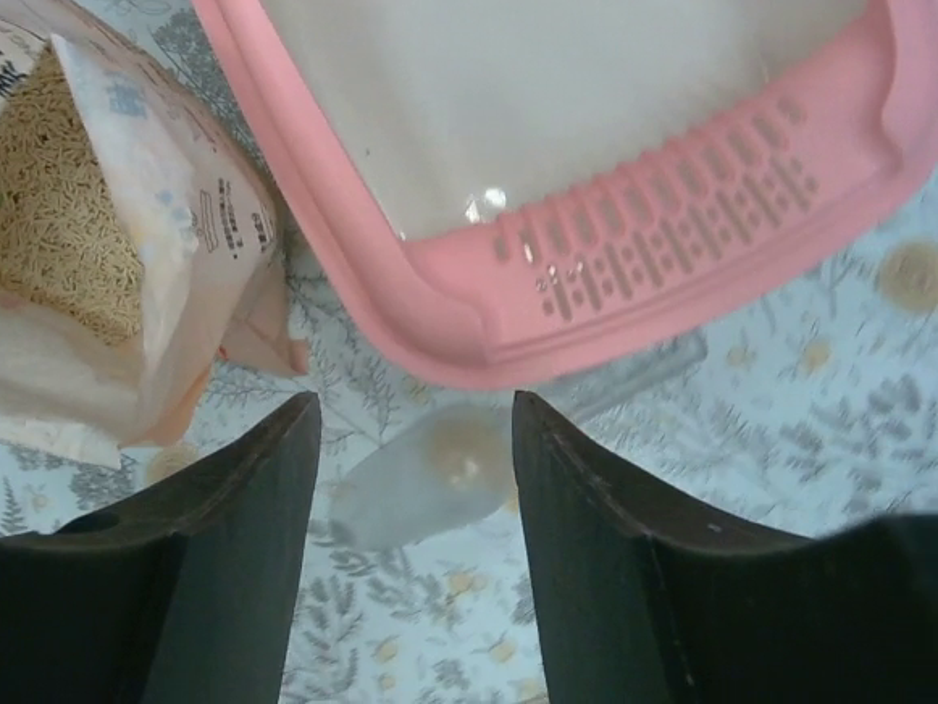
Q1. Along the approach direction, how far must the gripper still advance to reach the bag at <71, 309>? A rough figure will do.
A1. Looks like 11cm.

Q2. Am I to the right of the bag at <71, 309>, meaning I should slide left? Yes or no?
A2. Yes

